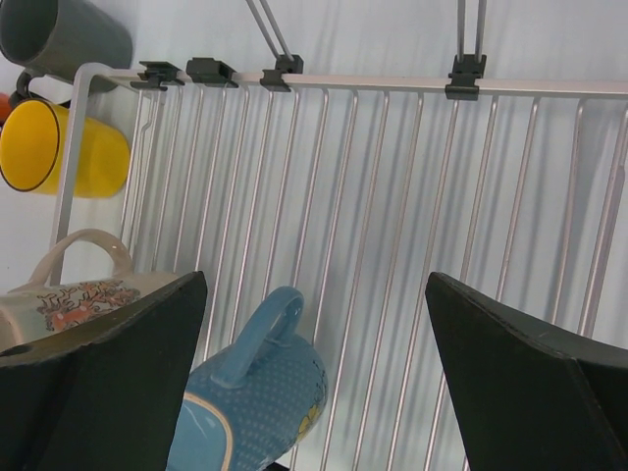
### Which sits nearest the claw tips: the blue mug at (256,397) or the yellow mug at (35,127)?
It would be the blue mug.

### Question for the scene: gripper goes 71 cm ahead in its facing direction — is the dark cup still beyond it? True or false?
false

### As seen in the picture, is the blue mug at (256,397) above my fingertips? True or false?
False.

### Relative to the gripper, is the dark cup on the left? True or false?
true

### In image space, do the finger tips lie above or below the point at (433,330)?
In the photo, the finger tips are above the point at (433,330).

